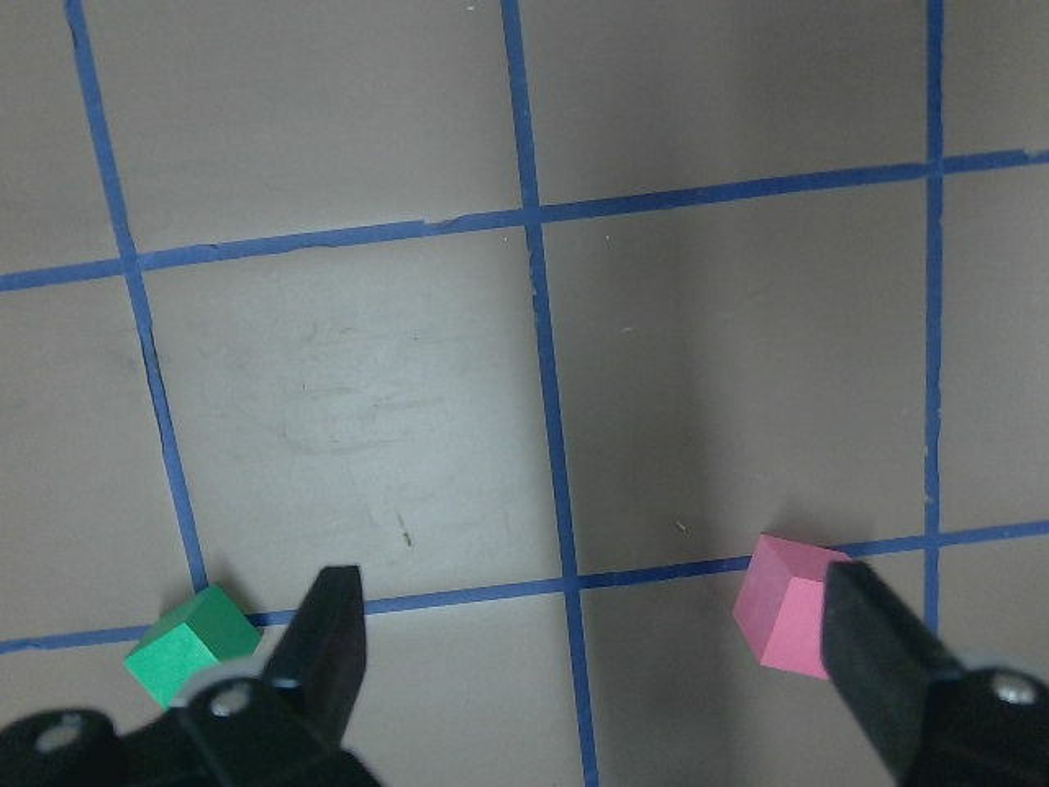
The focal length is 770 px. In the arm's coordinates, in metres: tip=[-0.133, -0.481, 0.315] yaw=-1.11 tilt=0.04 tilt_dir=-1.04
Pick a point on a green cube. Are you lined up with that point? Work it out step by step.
Green cube: pixel (205, 632)
Spot straight below the gripper: (547, 350)
Error right in the image ~ -0.209 m
Error up in the image ~ -0.162 m
Image right, in the arm's axes = (cos(yaw), sin(yaw)) = (cos(-1.11), sin(-1.11)) = (0.445, -0.896)
Image up, in the arm's axes = (-sin(yaw), cos(yaw)) = (0.896, 0.445)
Move = error right * image right + error up * image up = -0.209 * (0.445, -0.896) + (-0.162) * (0.896, 0.445) = (-0.238, 0.115) m
Goal = tip + move = (-0.133, -0.481) + (-0.238, 0.115) = (-0.371, -0.366) m
Length of the move = sqrt((-0.238)**2 + 0.115**2) = 0.264 m
Lined up (within 0.02 m)? 0.264 >= 0.02, so no
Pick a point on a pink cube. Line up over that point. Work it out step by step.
Pink cube: pixel (777, 610)
Spot straight below the gripper: (547, 350)
Error right in the image ~ 0.132 m
Error up in the image ~ -0.148 m
Image right, in the arm's axes = (cos(yaw), sin(yaw)) = (cos(-1.11), sin(-1.11)) = (0.445, -0.896)
Image up, in the arm's axes = (-sin(yaw), cos(yaw)) = (0.896, 0.445)
Move = error right * image right + error up * image up = 0.132 * (0.445, -0.896) + (-0.148) * (0.896, 0.445) = (-0.074, -0.184) m
Goal = tip + move = (-0.133, -0.481) + (-0.074, -0.184) = (-0.207, -0.665) m
Length of the move = sqrt((-0.074)**2 + (-0.184)**2) = 0.198 m
Lined up to begin with (within 0.02 m)? 0.198 >= 0.02, so no
